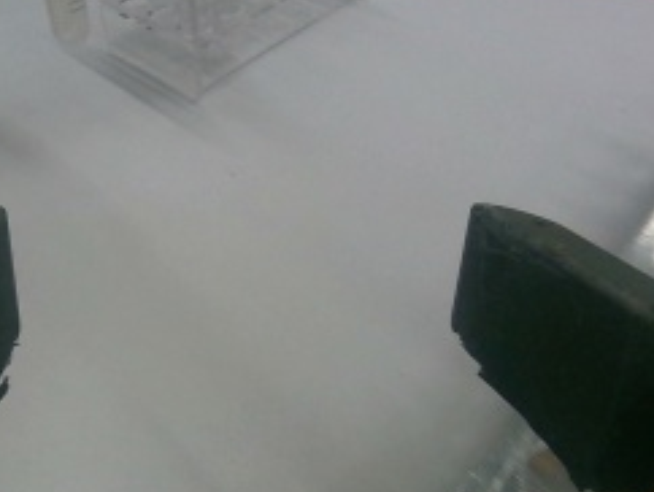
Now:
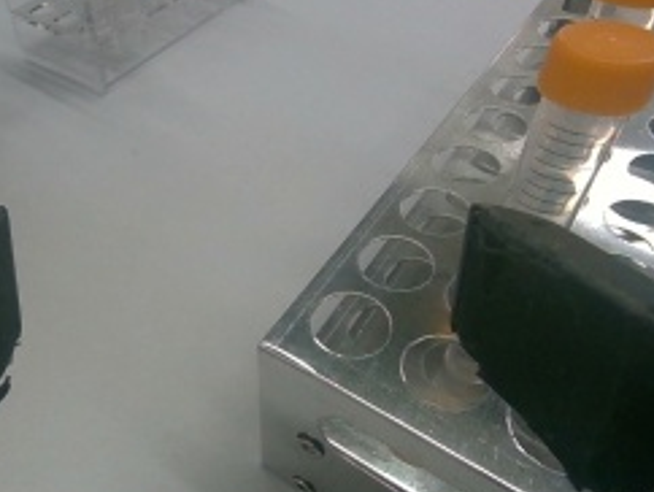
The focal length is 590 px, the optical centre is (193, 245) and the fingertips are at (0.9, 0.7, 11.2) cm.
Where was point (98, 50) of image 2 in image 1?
[196, 51]
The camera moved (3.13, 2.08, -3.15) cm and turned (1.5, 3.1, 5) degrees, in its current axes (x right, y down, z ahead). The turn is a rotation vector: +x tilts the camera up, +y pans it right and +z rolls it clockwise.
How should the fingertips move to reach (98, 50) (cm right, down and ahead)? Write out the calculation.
Match in image 1: (196, 51)
Lens distortion: small
Corrected for the turn = (196, 51) rotated by (-1.5, -3.1, -5) degrees = (148, 69)
Parallax in x = 148 - 98 = 50 px
Pixels from centre = 148 - 193 = -45 px
Depth = (focal length * move right - pixels from centre * move ahead) / parallax = (590 * 3.13 - (-45) * (-3.15)) / 50 = (1846.7 - 141.75) / 50 = 1704.95 / 50 = 34.1 cm
Right of the camera = (x - centre x) * depth / focal length = (98 - 193) * 34.1 / 590 = -5.5 cm
Down from the camera = (y - centre y) * depth / focal length = (50 - 245) * 34.1 / 590 = -11.3 cm
From the fingertips = (right, down, depth) - fingertips = (-5.5, -11.3, 34.1) - (0.9, 0.7, 11.2) = (-6.4, -12.0, 22.9) cm
Between the fingers? no
